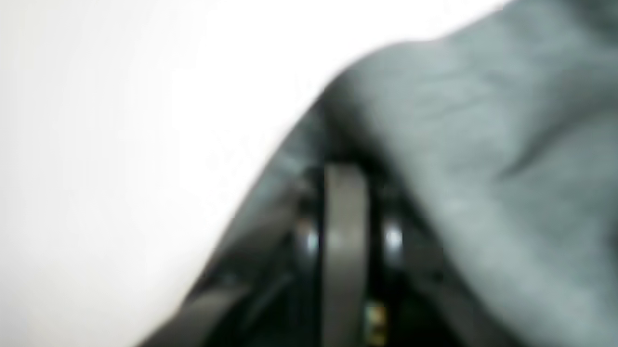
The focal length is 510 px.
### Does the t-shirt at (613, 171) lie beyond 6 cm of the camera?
yes

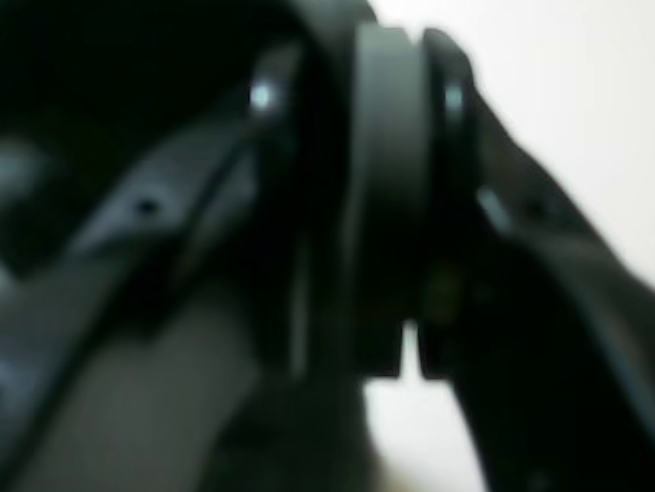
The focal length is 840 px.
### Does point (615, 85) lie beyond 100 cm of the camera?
no

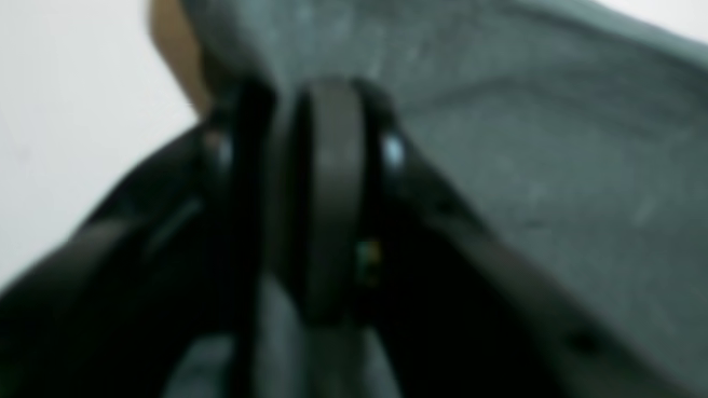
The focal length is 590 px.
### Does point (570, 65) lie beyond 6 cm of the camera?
yes

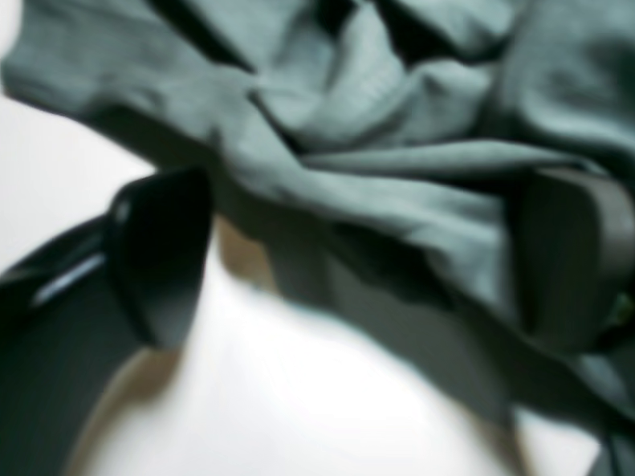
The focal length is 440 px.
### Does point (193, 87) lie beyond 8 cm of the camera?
yes

